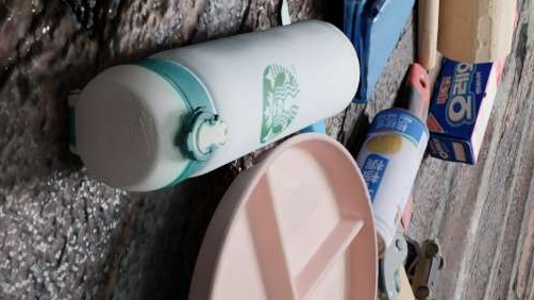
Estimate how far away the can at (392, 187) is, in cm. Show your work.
Opposite edges: (418, 118), (378, 247)
Real size across the line of sight ≈ 11.3 cm
Apparent size = sqrt((418 - 378)^2 + (247 - 118)^2) = 135 px
Focal length ≈ 980 px
Depth = focal length * real size / apparent size = 980 * 11.3 / 135 = 82.0 cm
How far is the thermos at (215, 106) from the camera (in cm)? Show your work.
Opposite edges: (72, 148), (358, 60)
Real size across the line of sight ≈ 16.4 cm
Apparent size = sqrt((358 - 72)^2 + (148 - 60)^2) = 299 px
Depth = focal length * real size / apparent size = 980 * 16.4 / 299 = 53.8 cm
